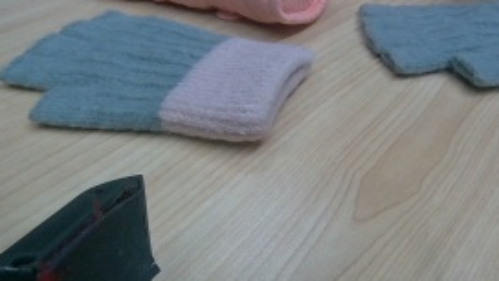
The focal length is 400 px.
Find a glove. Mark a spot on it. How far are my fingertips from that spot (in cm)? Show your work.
Where the fingertips would meet: pixel (325, 208), depth ≈ 11.4 cm
Glove: pixel (142, 74), depth ≈ 20.9 cm
Forward = object depth - fingertip depth = 20.9 - 11.4 = 9.5 cm
Right of the fingertips ≈ -8.8 cm
Down from the fingertips ≈ -6.4 cm
Straight-line distance = sqrt(forward^2 + right^2 + down^2) = sqrt(9.5^2 + (-8.8)^2 + (-6.4)^2) = 14.4 cm
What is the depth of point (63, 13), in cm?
28.3
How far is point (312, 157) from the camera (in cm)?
18.3
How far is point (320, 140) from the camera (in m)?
0.191
